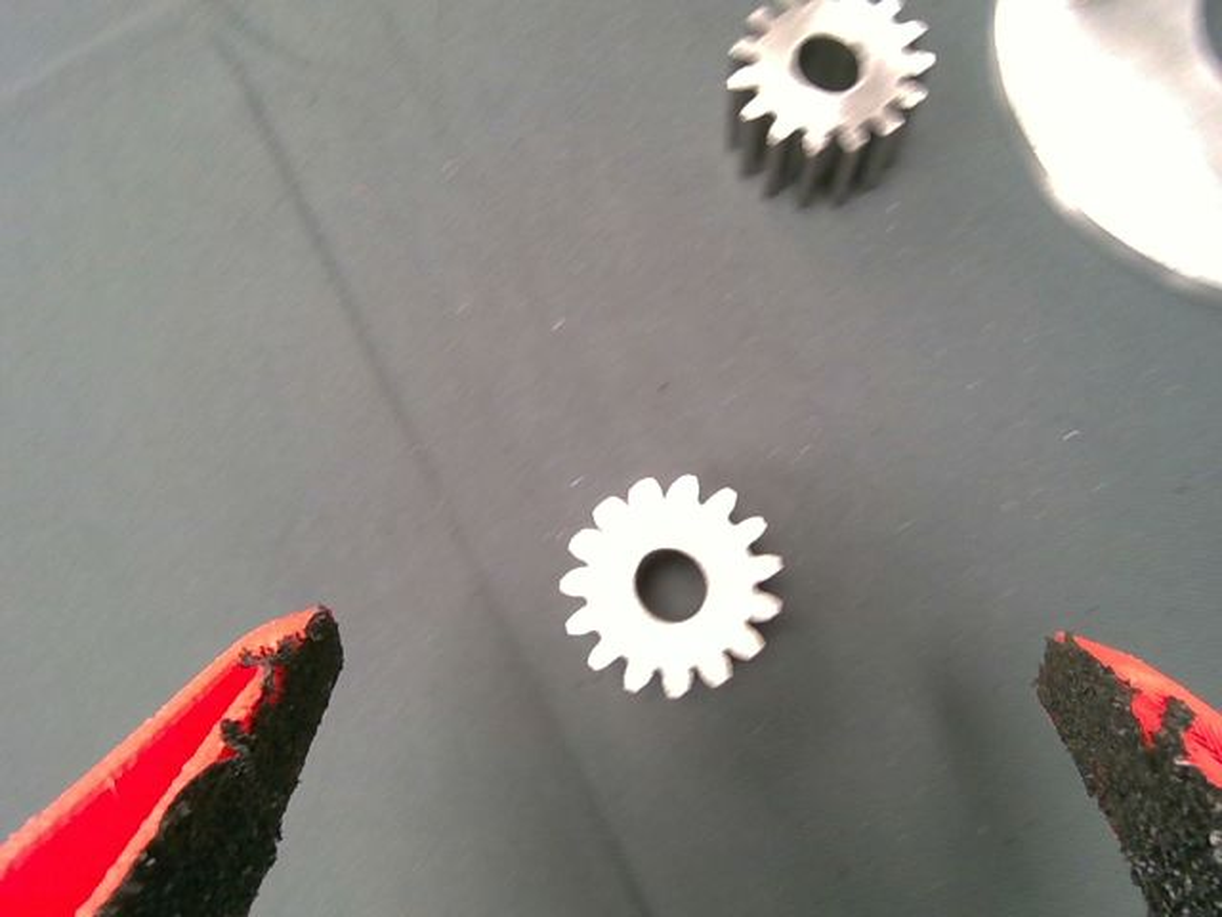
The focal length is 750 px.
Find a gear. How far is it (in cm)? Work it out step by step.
Pixel: (642, 526)
Edges: (666, 692), (675, 482)
Size in pixels = √((675 − 666)² + (692 − 482)²) = 210 px
Physical size ≈ 4.0 cm
Distance = focal length × physical size / size in pixels = 750 × 4.0 / 210 = 14.3 cm
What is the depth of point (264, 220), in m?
0.190
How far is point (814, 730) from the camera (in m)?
0.160
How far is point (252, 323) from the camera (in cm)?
18.6
